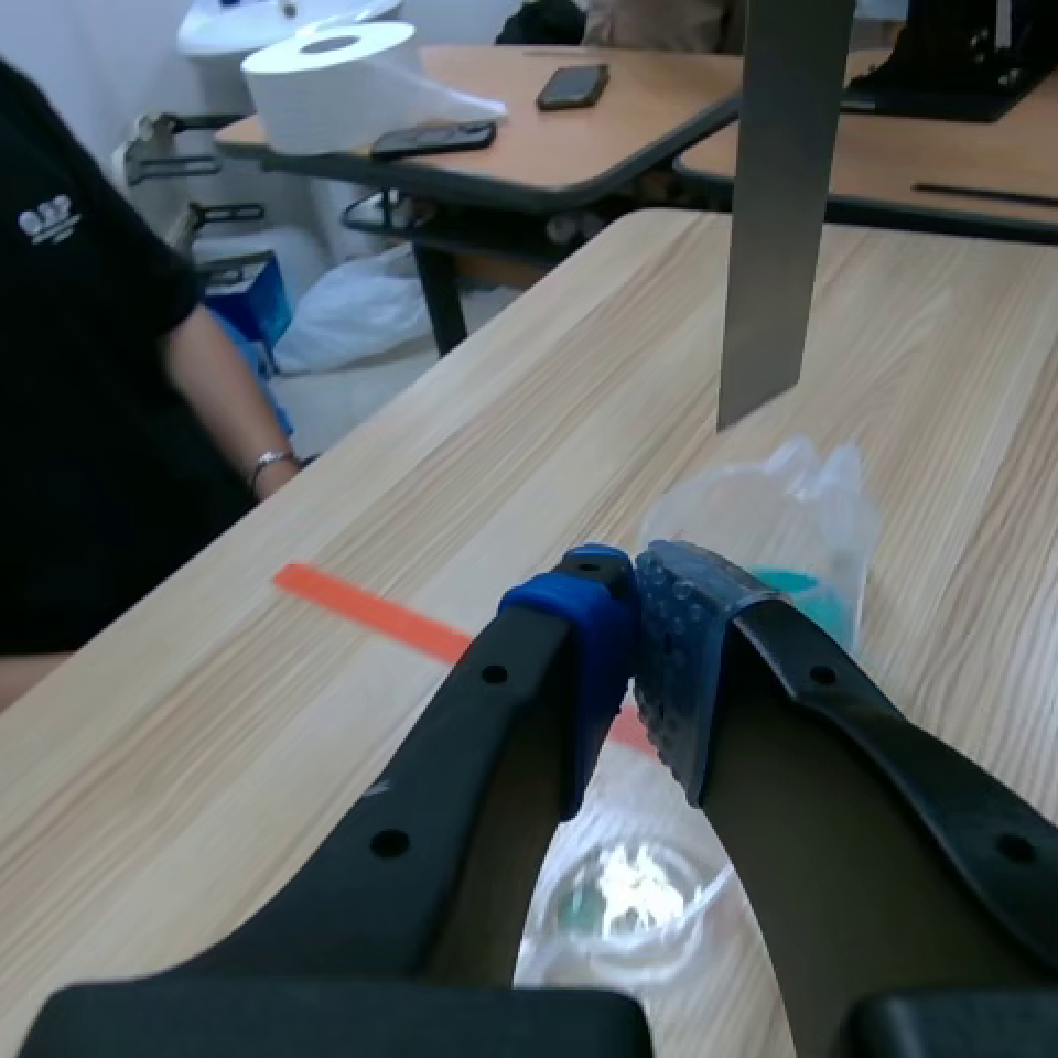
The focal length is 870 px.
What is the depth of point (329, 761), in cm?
40.2
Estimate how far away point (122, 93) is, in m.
2.169
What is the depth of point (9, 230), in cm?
59.8
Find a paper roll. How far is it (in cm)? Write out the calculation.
Pixel: (340, 87)
Edge pixels: (254, 102), (420, 69)
Size in pixels = √((420 − 254)² + (102 − 69)²) = 169 px
Physical size ≈ 22.4 cm
Distance = focal length × physical size ÷ size in pixels = 870 × 22.4 ÷ 169 = 115.3 cm
